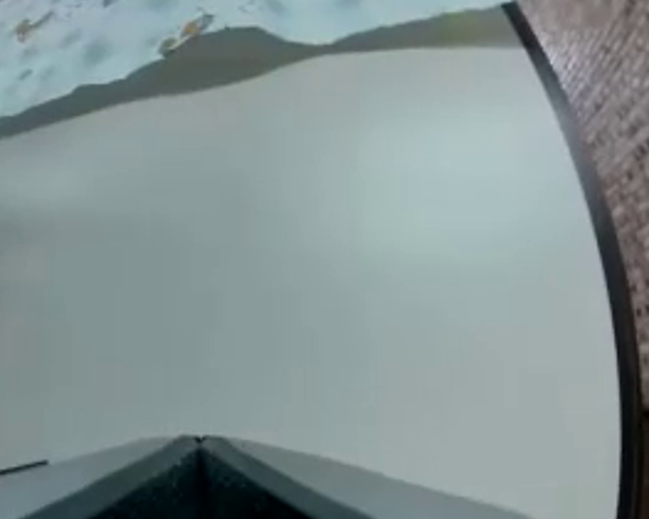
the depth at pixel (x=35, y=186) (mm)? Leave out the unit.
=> 291
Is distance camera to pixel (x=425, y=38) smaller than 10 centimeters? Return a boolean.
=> false
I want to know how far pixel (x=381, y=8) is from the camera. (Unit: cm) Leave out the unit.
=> 31.2
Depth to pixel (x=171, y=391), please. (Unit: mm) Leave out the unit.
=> 226
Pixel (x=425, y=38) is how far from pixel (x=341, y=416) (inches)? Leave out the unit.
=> 12.5
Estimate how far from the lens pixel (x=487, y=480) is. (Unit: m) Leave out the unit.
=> 0.206
